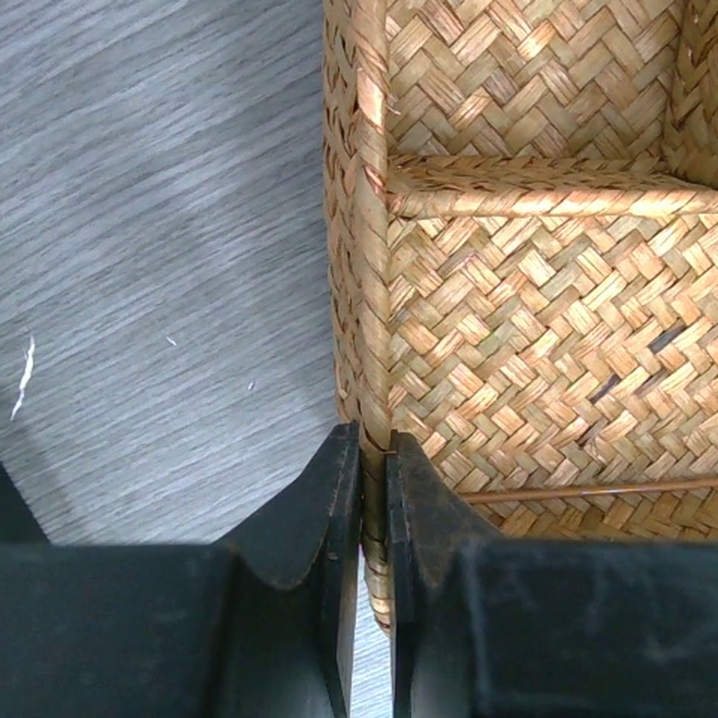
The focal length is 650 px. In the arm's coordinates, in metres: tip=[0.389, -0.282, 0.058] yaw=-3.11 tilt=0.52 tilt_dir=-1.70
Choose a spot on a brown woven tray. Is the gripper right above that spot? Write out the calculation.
Brown woven tray: at (669, 208)
Spot straight below the gripper: (357, 380)
Offset right in the picture ≈ 0.050 m
Offset up in the picture ≈ 0.055 m
Picture right, in the arm's axes = (cos(yaw), sin(yaw)) = (cos(-3.11), sin(-3.11)) = (-1.000, -0.032)
Picture up, in the arm's axes = (-sin(yaw), cos(yaw)) = (0.032, -1.000)
Move = offset right × picture right + offset up × picture up = 0.050 × (-1.000, -0.032) + 0.055 × (0.032, -1.000) = (-0.048, -0.057) m
Target = tip + move = (0.389, -0.282) + (-0.048, -0.057) = (0.341, -0.339) m
Length of the move = √((-0.048)² + (-0.057)²) = 0.075 m
Lined up (within 0.02 m)? 0.075 ≥ 0.02, so no
